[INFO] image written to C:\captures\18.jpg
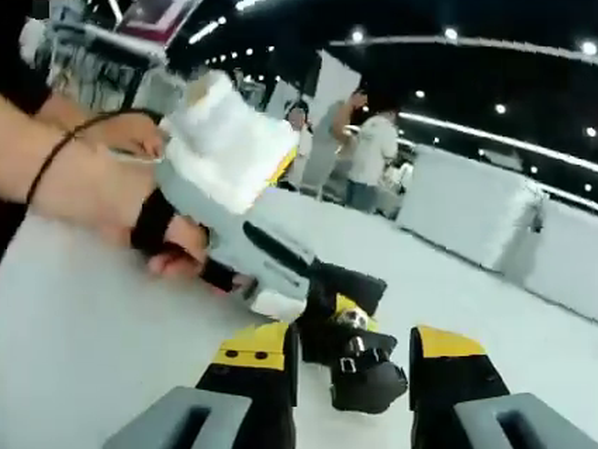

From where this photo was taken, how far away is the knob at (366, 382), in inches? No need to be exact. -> 5 inches
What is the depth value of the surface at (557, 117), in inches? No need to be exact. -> 108 inches
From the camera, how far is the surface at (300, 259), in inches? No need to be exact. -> 9 inches
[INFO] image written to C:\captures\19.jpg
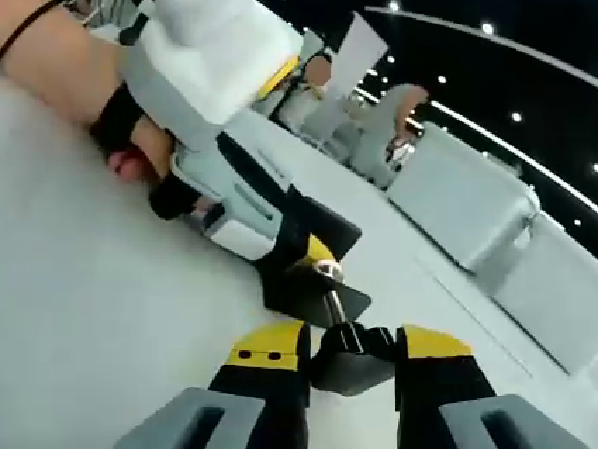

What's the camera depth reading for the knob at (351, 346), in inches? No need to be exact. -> 4 inches
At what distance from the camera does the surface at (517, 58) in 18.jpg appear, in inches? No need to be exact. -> 94 inches
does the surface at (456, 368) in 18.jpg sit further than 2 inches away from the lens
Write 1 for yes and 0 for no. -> 1
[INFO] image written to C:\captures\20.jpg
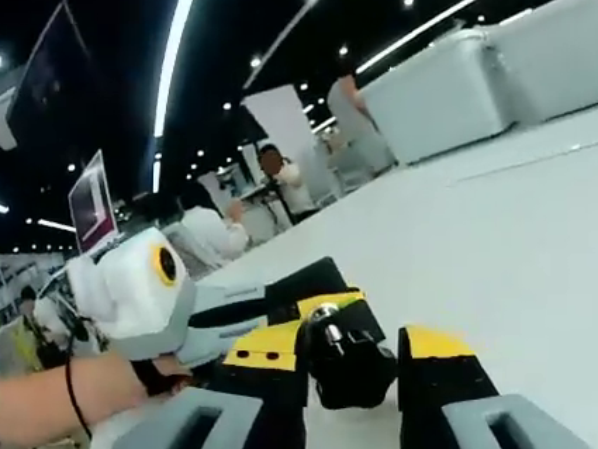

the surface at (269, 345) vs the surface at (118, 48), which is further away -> The surface at (118, 48)
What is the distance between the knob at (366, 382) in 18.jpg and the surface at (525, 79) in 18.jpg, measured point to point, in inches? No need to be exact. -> 163 inches
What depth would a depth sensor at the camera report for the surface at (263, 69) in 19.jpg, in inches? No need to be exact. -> 4 inches
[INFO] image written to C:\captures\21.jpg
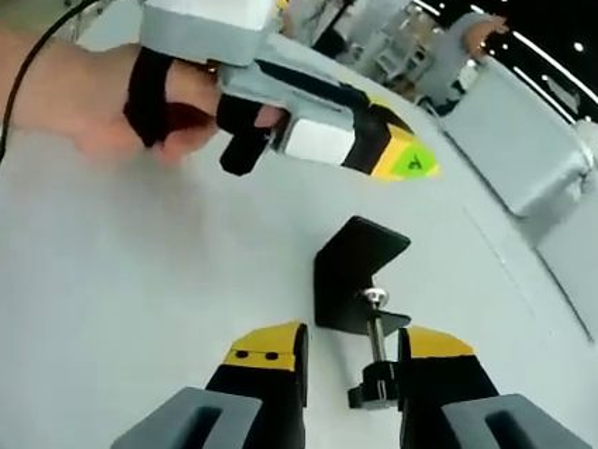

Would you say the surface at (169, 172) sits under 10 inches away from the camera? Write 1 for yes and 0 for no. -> 1
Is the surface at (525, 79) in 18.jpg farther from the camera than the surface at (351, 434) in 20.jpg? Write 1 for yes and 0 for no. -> 1
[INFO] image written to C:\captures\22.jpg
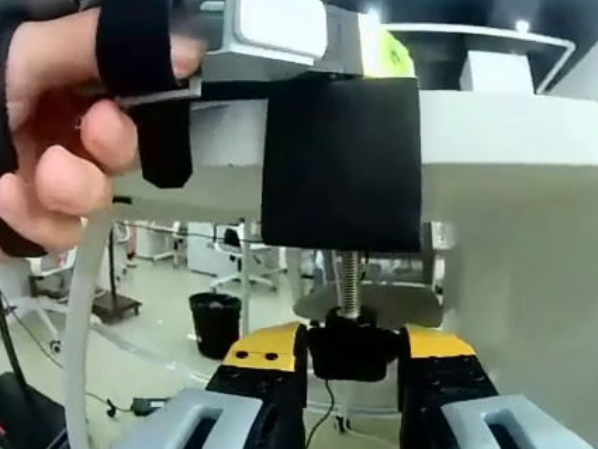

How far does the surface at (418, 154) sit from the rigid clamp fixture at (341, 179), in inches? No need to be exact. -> 1 inch
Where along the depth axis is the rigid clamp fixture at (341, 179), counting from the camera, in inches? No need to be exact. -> 3 inches
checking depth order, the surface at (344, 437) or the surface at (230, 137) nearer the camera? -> The surface at (230, 137)
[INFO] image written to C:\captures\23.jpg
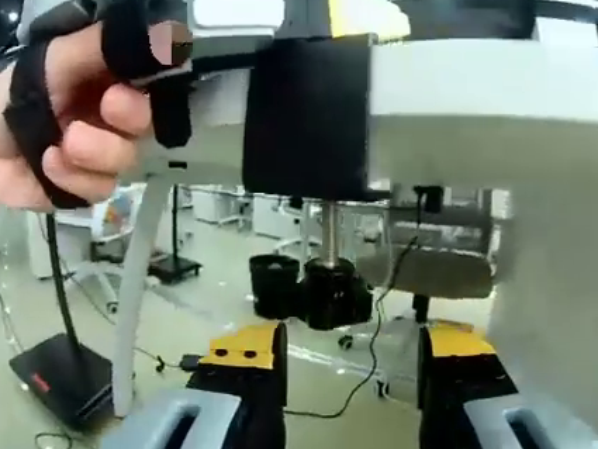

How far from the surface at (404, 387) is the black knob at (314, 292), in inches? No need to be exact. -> 39 inches
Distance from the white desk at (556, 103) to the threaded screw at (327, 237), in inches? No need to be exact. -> 4 inches
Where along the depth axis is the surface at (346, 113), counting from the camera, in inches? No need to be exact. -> 3 inches
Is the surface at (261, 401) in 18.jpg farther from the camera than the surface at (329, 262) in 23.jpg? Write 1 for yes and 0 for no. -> 0
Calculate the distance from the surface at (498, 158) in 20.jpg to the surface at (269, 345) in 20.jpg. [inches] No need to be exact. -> 20 inches
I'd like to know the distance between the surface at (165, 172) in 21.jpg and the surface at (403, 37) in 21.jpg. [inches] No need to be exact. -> 151 inches
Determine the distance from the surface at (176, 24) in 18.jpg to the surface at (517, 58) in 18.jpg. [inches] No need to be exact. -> 145 inches
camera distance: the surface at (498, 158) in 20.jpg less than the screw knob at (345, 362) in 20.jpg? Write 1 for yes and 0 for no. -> 0
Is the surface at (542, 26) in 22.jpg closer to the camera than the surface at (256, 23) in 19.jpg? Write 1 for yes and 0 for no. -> 0
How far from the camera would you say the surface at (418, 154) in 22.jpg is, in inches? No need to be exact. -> 3 inches
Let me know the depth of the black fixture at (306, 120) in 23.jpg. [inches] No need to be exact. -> 4 inches
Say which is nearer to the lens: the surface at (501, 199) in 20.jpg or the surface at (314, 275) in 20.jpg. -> The surface at (314, 275) in 20.jpg
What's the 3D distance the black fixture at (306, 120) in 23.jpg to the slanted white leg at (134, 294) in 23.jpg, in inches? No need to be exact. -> 28 inches
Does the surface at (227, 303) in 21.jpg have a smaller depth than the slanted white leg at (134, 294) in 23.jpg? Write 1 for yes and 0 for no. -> 1
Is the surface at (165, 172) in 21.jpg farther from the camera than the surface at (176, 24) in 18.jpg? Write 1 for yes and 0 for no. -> 0
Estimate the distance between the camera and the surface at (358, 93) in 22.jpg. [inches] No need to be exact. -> 3 inches
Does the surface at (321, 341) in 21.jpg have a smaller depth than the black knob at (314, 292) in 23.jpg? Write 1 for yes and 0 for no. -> 0
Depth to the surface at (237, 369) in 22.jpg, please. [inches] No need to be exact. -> 3 inches
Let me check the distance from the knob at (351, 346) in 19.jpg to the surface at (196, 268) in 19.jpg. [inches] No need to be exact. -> 4 inches
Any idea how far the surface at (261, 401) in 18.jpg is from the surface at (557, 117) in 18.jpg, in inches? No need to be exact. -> 184 inches
